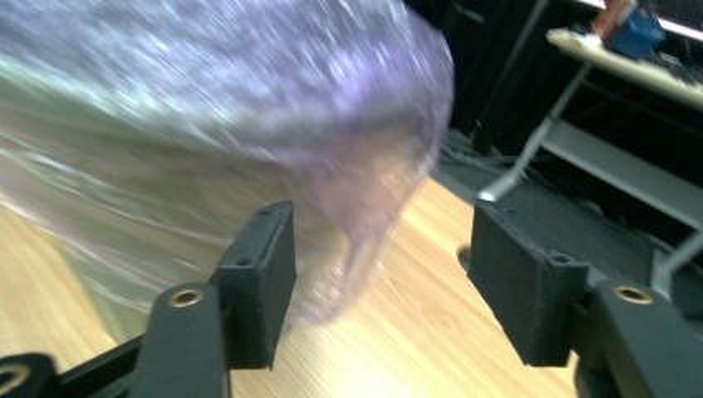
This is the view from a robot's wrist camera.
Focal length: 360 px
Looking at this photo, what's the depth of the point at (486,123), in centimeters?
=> 201.7 cm
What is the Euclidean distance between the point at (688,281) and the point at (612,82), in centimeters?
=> 93.4 cm
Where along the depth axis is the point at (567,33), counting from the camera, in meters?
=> 1.262 m
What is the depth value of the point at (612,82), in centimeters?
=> 156.1 cm
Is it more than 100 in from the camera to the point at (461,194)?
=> no
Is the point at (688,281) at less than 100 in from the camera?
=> yes
